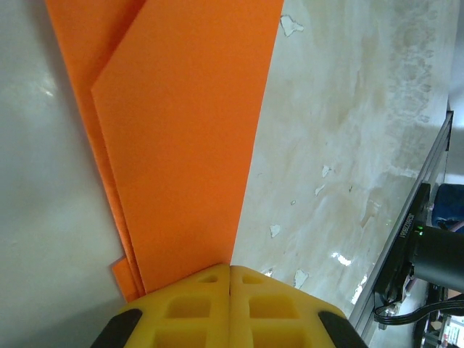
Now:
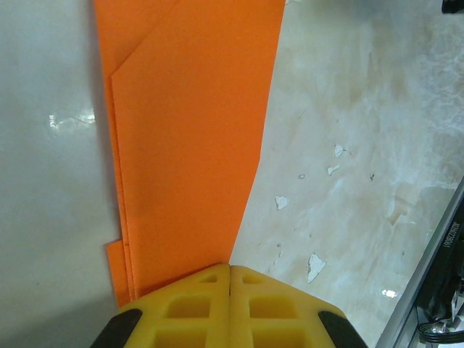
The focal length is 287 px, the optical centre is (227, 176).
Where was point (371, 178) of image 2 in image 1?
[349, 190]
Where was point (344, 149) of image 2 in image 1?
[329, 169]
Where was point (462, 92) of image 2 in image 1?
[427, 94]
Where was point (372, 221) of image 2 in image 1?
[347, 228]
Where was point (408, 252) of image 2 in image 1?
[373, 248]
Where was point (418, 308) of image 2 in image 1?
[376, 294]
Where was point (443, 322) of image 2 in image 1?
[395, 304]
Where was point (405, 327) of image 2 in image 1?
[365, 311]
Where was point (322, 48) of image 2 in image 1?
[319, 74]
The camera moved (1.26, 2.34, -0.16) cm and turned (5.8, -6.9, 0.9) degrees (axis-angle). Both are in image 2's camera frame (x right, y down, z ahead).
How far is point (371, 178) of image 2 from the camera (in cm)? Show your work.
In image 1: (349, 190)
Lens distortion: small
With the camera's turn undone = (349, 190) rotated by (-5.8, 6.9, -0.9) degrees = (394, 219)
Shift in y = 219 - 178 = 41 px
Pixels from centre = 219 - 176 = 43 px
Depth = (focal length * move down - pixels from centre * move ahead) / shift = (287 * 2.34 - 43 * (-0.16)) / 41 = (671.58 - (-6.88)) / 41 = 678.46 / 41 = 16.5 cm
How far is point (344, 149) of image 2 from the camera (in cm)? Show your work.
In image 1: (329, 169)
Lens distortion: small
With the camera's turn undone = (329, 169) rotated by (-5.8, 6.9, -0.9) degrees = (370, 197)
Shift in y = 197 - 149 = 48 px
Pixels from centre = 197 - 176 = 21 px
Depth = (focal length * move down - pixels from centre * move ahead) / shift = (287 * 2.34 - 21 * (-0.16)) / 48 = (671.58 - (-3.36)) / 48 = 674.94 / 48 = 14.1 cm
